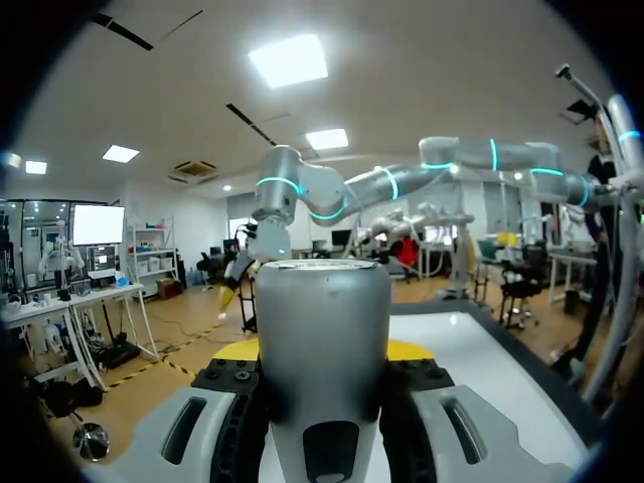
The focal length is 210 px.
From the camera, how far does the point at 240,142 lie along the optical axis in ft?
9.335

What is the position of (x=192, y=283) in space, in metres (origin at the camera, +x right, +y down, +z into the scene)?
(-3.345, 0.861, 4.520)

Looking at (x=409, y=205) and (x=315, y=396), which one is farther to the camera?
(x=409, y=205)

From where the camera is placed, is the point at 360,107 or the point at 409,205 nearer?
the point at 360,107

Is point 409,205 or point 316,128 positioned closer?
point 316,128

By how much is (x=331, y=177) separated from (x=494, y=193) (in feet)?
17.485

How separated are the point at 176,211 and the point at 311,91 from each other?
4.229 m

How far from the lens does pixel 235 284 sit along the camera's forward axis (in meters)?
0.391

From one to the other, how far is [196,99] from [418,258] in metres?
4.715

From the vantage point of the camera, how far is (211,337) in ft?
6.619

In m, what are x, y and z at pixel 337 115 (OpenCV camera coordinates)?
(0.140, -1.755, 2.407)

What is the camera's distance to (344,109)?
7.418 ft

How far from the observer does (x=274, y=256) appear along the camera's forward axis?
0.397 metres

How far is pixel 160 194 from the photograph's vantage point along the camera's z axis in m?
3.673

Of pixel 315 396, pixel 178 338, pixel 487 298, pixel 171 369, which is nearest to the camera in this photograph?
pixel 315 396

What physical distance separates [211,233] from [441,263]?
18.577ft

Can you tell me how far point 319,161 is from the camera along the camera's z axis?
154.61 inches

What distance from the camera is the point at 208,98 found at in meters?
1.579

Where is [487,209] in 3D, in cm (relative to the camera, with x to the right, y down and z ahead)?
(384.4, -93.4, 399.0)

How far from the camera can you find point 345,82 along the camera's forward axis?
1712mm

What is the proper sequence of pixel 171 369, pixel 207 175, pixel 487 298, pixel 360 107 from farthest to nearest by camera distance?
pixel 207 175
pixel 487 298
pixel 360 107
pixel 171 369

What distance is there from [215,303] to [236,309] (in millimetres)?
591

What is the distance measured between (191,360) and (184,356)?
0.126m
